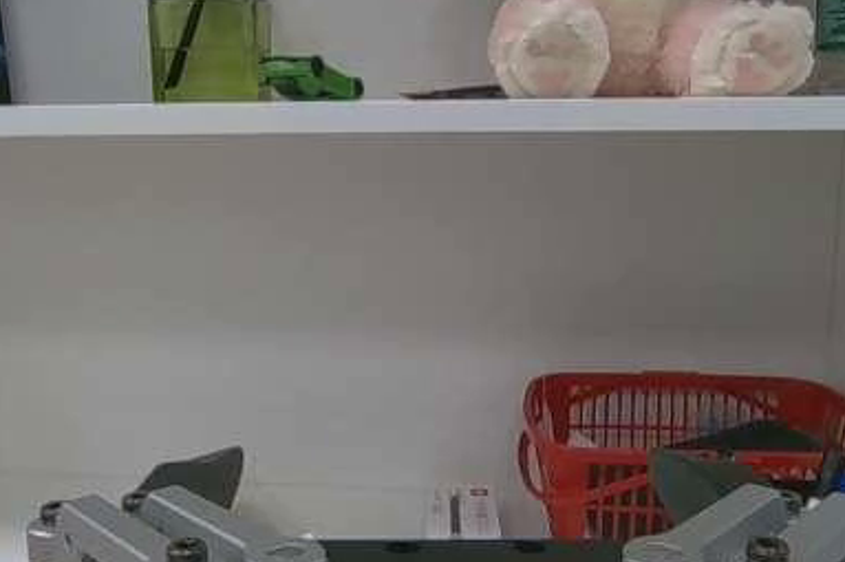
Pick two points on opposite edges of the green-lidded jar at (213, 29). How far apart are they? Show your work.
Actual size ≈ 9.7 cm
Edge pixels: (151, 31), (270, 28)
Size in the image = √((270 - 151)² + (31 - 28)²) = 119 px
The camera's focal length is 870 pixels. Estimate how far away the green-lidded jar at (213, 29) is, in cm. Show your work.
Distance from the camera = focal length · actual size / size in the image = 870 · 9.7 / 119 = 70.9 cm
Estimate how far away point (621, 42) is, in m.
0.57
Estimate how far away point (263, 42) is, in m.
0.69
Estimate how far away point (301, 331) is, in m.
0.78
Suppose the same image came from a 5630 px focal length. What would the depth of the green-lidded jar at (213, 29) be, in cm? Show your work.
Distance from the camera = focal length · actual size / size in the image = 5630 · 9.7 / 119 = 458.9 cm
